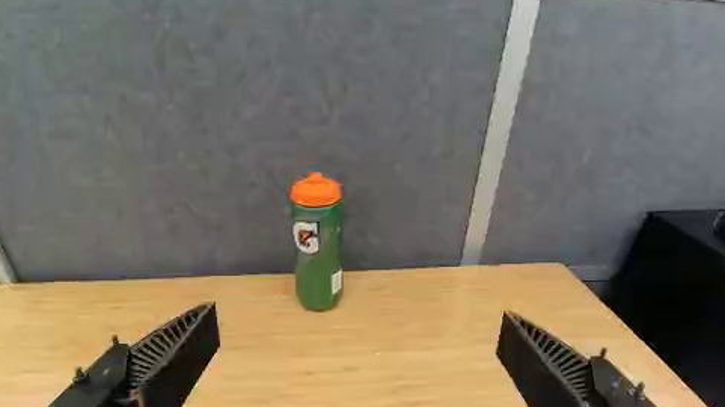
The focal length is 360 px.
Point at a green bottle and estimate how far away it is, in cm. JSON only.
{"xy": [315, 196], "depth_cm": 48.2}
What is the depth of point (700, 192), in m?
0.712
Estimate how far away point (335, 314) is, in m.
0.575
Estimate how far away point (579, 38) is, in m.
0.545
